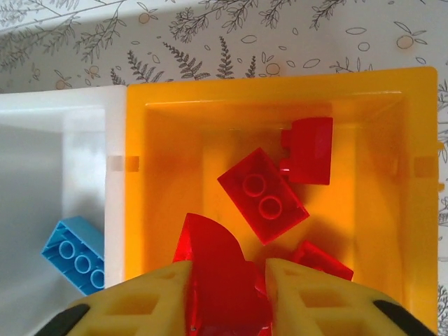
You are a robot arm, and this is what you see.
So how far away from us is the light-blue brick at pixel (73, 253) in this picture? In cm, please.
About 19.0 cm
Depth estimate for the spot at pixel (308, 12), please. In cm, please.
About 17.5 cm
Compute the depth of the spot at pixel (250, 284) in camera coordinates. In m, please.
About 0.088 m
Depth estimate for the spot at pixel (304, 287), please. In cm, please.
About 7.0 cm
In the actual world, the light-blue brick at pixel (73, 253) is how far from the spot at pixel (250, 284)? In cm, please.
About 15.6 cm
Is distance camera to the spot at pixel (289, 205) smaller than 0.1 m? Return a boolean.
False
